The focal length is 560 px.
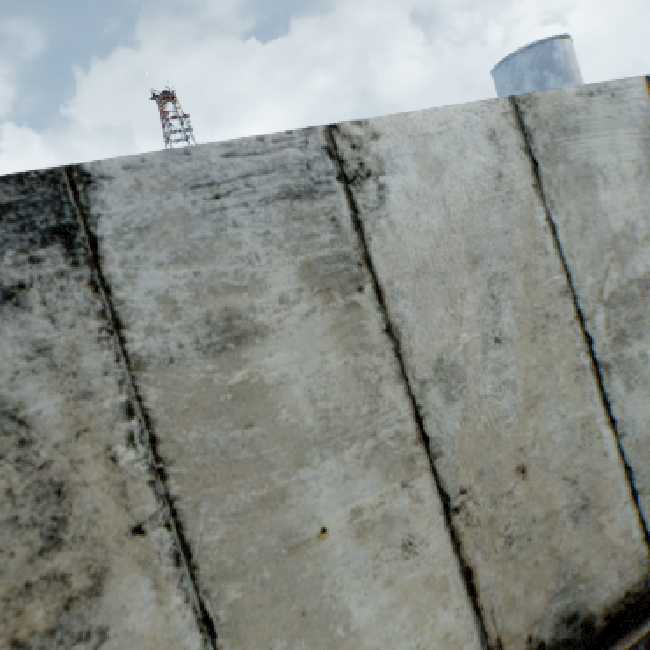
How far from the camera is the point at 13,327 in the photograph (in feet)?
6.35

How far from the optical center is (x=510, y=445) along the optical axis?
9.76ft

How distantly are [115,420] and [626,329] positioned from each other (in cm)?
292

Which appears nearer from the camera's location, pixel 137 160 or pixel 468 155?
pixel 137 160

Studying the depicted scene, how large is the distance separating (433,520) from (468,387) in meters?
0.67

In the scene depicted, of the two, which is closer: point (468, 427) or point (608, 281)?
point (468, 427)

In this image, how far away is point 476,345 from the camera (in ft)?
9.65

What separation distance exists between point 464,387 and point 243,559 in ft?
4.43

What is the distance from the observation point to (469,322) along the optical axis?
2934 mm

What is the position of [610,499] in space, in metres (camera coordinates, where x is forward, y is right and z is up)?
(3.26, 1.54, -0.96)

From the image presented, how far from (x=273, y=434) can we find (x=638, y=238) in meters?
2.63

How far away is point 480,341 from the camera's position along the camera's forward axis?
295cm

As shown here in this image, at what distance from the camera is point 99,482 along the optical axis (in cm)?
203

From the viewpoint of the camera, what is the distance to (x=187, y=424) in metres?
2.20

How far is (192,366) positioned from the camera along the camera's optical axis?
224 cm

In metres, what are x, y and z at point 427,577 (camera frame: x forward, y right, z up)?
(2.66, 0.46, -1.16)

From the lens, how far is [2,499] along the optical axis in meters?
1.87

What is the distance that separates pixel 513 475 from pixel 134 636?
1.94 meters

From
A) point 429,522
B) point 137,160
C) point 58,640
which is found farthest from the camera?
point 429,522

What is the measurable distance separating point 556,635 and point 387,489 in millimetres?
1255

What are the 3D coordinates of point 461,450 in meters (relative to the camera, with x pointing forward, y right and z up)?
(2.83, 0.65, -0.61)

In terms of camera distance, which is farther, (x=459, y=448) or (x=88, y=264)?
(x=459, y=448)

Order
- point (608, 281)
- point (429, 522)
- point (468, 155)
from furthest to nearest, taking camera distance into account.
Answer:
point (608, 281) > point (468, 155) > point (429, 522)
